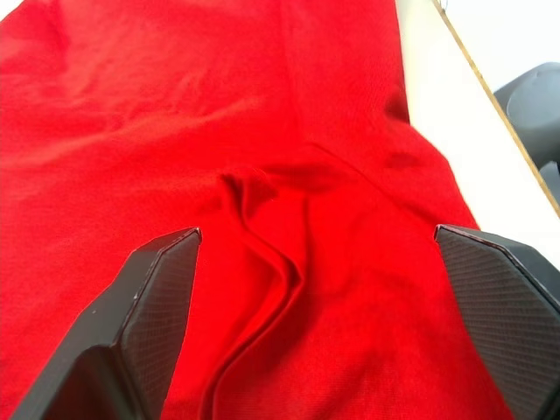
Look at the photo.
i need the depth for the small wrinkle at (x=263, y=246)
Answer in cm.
11.9 cm
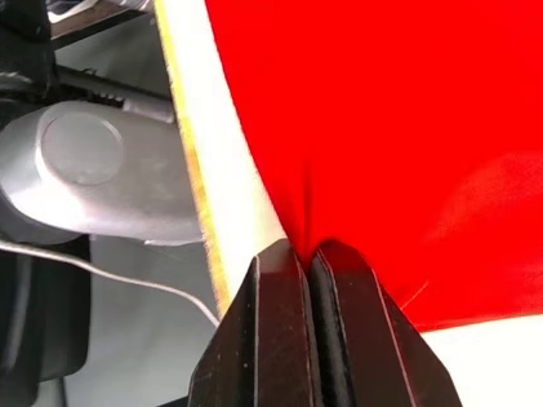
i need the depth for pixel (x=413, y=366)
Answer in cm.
6.4 cm
